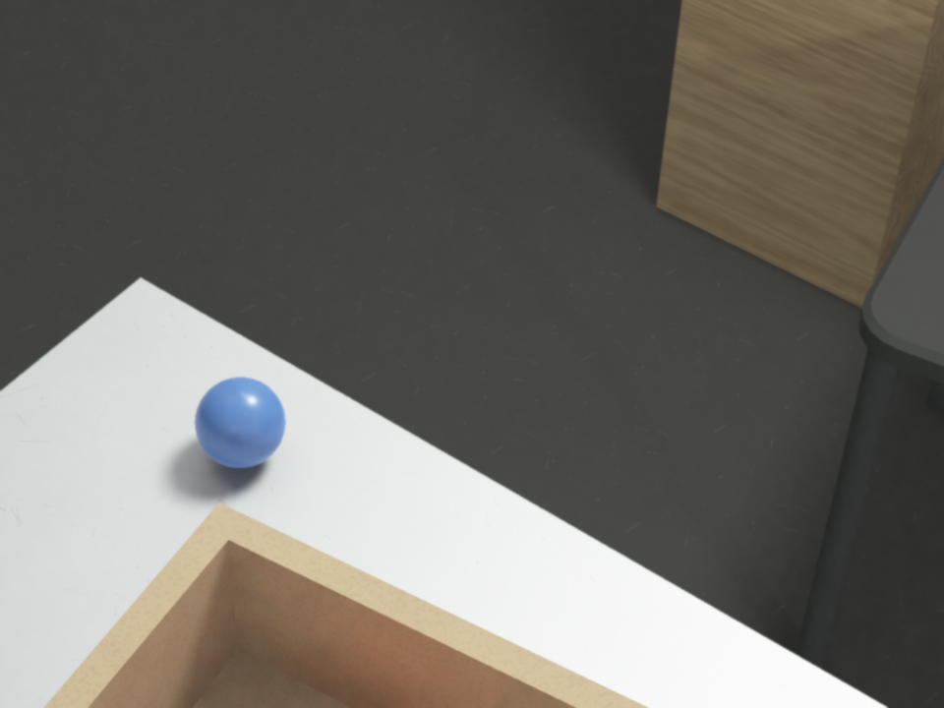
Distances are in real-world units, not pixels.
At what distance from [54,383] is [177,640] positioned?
203 mm

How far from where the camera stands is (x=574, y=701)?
76.4 centimetres

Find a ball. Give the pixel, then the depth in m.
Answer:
(240,422), 0.905 m

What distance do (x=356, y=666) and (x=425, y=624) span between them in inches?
1.98

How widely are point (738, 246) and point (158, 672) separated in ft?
5.378

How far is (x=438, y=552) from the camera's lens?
0.904 metres

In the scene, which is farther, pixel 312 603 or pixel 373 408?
pixel 373 408

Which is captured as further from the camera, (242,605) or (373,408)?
(373,408)

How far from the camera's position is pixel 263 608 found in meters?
0.830

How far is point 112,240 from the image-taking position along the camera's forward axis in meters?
2.350

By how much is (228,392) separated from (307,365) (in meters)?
1.319

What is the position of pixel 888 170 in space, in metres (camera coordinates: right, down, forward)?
(0.426, -0.188, 2.167)

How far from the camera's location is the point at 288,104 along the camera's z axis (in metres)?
2.521

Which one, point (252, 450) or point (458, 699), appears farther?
point (252, 450)

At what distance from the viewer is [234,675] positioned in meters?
0.854

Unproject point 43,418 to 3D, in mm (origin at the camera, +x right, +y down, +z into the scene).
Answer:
(-192, 29, 950)

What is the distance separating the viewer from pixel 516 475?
6.992ft

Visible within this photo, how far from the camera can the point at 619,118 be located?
252.2 centimetres
